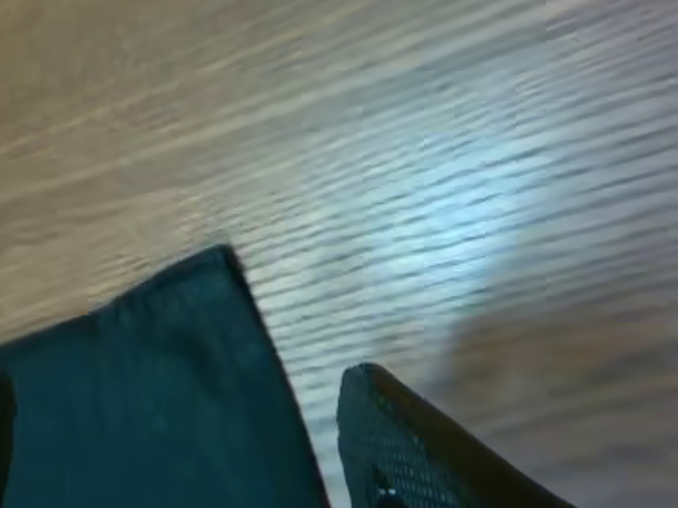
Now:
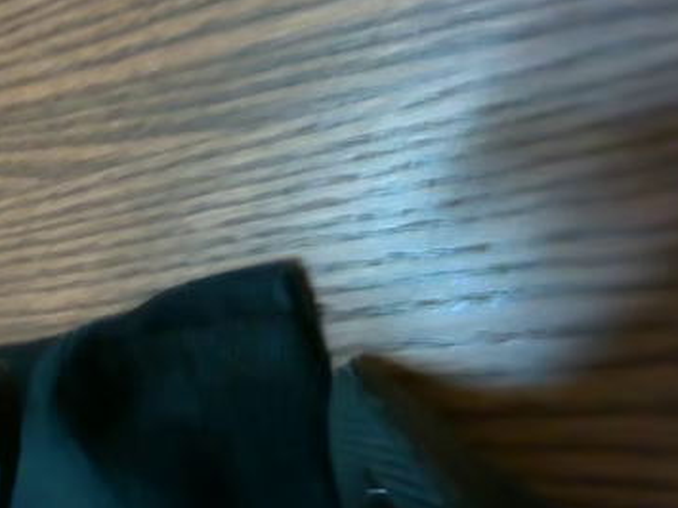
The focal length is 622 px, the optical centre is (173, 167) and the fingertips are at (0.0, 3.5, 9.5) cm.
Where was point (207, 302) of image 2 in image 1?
[185, 270]
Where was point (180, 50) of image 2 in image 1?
[160, 147]
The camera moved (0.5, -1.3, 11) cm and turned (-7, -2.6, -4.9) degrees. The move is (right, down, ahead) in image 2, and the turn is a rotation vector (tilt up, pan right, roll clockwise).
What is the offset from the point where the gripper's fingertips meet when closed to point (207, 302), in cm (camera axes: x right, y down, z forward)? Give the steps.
In image 1: (185, 270)
Lens distortion: small
With the camera's turn undone = (185, 270) rotated by (7, 2.6, 4.9) degrees = (207, 195)
Disparity in y = 195 - 302 = -107 px
Pixels from centre = 195 - 167 = 28 px
Depth = (focal length × move down - pixels from centre × move ahead) / disparity = (622 × (-1.3) - 28 × 11) / (-107) = (-808.6 - 308) / (-107) = -1116.6 / (-107) = 10.4 cm
Right of the camera = (x - centre x) × depth / focal length = (207 - 173) × 10.4 / 622 = 0.6 cm
Down from the camera = (y - centre y) × depth / focal length = (302 - 167) × 10.4 / 622 = 2.3 cm
Offset = (right, down, depth) - fingertips = (0.6, 2.3, 10.4) - (0.0, 3.5, 9.5) = (0.6, -1.2, 0.9) cm
Between the fingers? maybe
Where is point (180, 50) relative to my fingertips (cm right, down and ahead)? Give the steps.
In image 1: (160, 147)
Lens distortion: small, but the parallax is too slight for a reliable depth
Estimated depth ≈ 11.9 cm
Right of the camera = (x - centre x) × depth / focal length = (180 - 173) × 11.9 / 622 = 0.1 cm
Down from the camera = (y - centre y) × depth / focal length = (50 - 167) × 11.9 / 622 = -2.2 cm
Offset = (right, down, depth) - fingertips = (0.1, -2.2, 11.9) - (0.0, 3.5, 9.5) = (0.1, -5.7, 2.4) cm
Between the fingers? no
